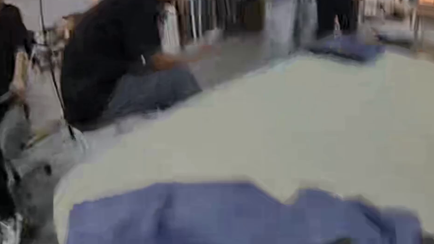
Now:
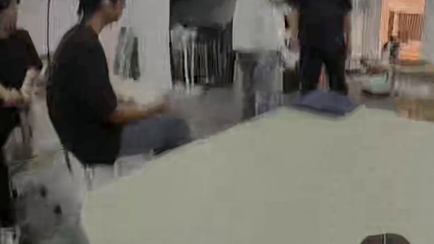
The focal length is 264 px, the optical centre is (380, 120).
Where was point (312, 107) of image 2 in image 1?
[334, 53]
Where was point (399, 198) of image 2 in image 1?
out of view
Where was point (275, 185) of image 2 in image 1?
[291, 154]
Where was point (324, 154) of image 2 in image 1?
[352, 108]
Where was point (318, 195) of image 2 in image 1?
[350, 168]
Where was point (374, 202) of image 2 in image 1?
[424, 177]
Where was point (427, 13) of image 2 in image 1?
out of view
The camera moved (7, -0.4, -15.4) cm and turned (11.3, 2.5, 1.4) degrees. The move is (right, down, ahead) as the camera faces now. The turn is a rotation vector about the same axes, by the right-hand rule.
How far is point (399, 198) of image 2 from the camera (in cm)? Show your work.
Same point in image 1: out of view, so can't triangulate
Depth by eye ≈ 57.1 cm
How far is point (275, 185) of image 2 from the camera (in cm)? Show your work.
Same point in image 1: (291, 154)
Lens distortion: too large to triangulate
Depth by eye ≈ 55.6 cm
